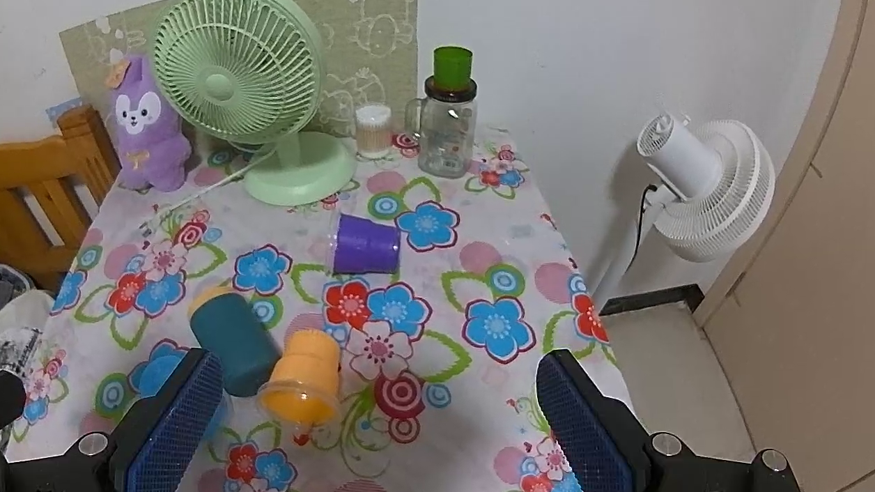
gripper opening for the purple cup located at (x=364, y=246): 77 millimetres
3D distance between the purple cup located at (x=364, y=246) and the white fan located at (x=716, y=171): 647 millimetres
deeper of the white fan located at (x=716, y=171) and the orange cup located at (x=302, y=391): the white fan
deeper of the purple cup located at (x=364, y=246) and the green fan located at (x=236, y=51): the purple cup
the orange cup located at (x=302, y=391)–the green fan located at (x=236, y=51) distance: 335 millimetres
